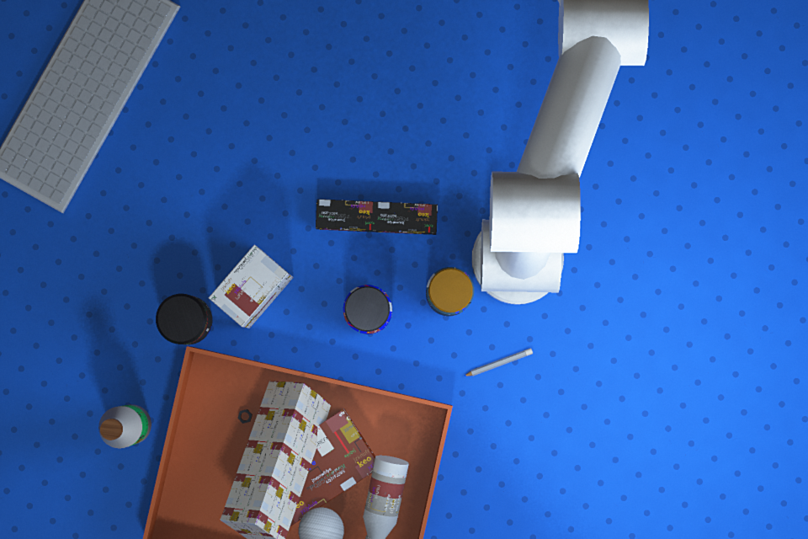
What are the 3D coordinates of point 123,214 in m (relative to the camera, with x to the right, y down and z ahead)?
(-0.423, -0.083, 3.292)

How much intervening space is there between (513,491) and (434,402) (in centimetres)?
19.5

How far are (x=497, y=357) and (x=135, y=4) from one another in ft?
2.492

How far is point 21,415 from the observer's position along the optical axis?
328.0 cm

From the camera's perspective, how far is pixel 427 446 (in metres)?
3.274

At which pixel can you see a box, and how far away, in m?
[251,287], 3.128 m

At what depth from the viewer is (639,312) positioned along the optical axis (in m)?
3.285

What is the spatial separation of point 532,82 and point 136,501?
34.10 inches

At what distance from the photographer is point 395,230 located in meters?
3.248

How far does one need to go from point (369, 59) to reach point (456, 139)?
17.8 centimetres

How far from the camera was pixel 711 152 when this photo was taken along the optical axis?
3.295 metres

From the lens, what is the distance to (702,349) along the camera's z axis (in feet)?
10.771

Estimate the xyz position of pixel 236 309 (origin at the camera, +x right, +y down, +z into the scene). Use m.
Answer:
(-0.240, 0.057, 3.127)

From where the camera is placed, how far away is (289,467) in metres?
3.161

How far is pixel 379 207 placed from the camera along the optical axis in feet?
10.662
